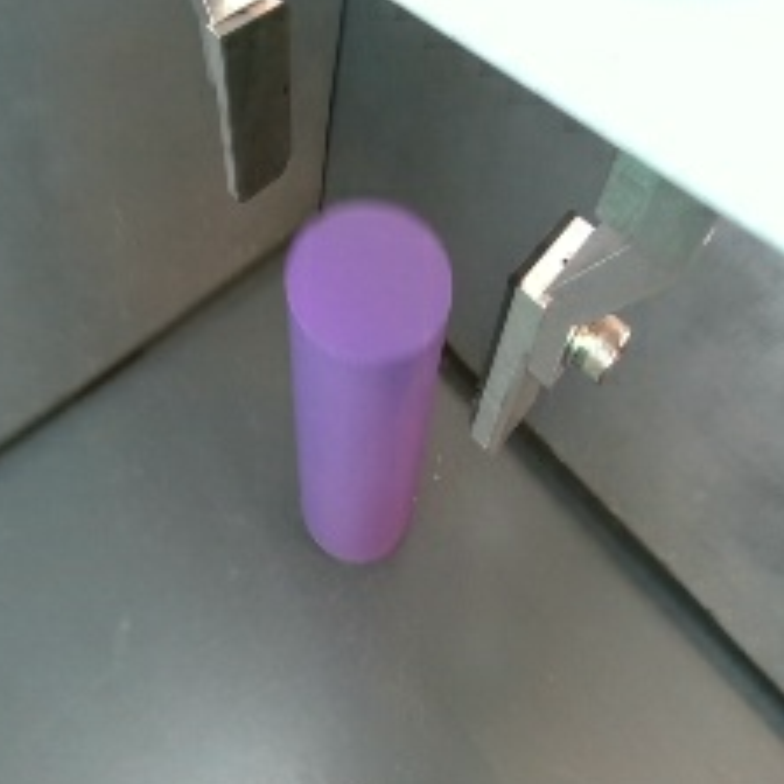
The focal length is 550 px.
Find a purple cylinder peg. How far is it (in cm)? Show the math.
Pixel: (369, 285)
Edge pixels: (295, 381), (435, 381)
Span in the image = 435 - 295 = 140 px
Physical span ≈ 4.3 cm
Distance from the camera = focal length · physical span / span in the image = 550 · 4.3 / 140 = 16.9 cm
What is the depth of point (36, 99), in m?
0.24
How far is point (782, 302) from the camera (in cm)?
20.2
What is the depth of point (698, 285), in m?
0.22
